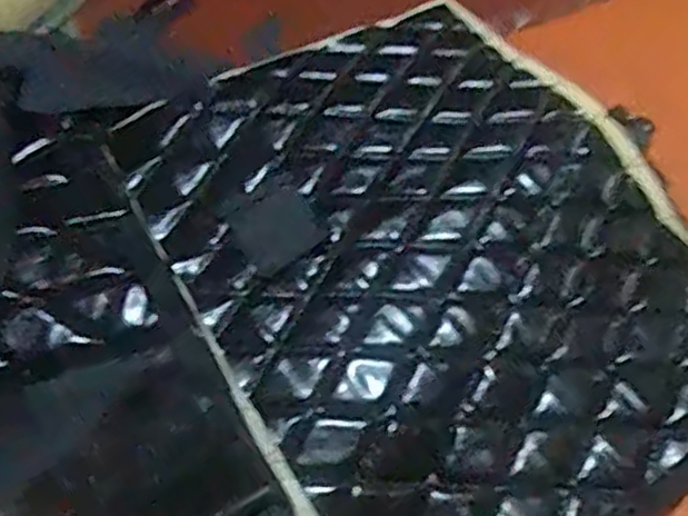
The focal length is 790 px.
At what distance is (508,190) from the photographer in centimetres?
70.5

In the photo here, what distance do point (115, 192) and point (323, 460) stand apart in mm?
324

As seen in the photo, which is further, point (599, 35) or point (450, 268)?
point (599, 35)

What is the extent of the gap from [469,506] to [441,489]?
0.023m

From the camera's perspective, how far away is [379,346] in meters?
0.629

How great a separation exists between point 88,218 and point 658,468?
0.526 metres

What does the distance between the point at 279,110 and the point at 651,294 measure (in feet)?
1.245

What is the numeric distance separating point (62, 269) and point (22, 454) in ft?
0.556

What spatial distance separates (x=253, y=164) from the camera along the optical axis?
737mm

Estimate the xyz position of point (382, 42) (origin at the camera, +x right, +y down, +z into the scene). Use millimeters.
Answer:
(40, -223, 820)

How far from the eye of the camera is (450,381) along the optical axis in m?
0.626

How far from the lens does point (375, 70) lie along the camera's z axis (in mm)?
802

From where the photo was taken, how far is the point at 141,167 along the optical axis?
744 millimetres

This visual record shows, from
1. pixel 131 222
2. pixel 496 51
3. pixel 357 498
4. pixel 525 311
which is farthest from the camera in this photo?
pixel 496 51

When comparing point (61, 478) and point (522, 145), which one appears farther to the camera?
point (522, 145)

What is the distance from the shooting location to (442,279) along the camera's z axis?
66.4cm

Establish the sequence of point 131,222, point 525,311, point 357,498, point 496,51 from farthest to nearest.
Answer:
point 496,51, point 131,222, point 525,311, point 357,498

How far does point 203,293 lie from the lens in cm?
66.9

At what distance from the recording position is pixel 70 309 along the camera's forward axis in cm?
67.2

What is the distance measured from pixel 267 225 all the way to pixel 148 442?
0.692ft

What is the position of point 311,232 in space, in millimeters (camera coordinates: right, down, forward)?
(-28, -22, 692)

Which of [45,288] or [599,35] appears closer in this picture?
[45,288]

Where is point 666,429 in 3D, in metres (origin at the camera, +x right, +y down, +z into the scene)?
(0.250, 0.133, 0.617)
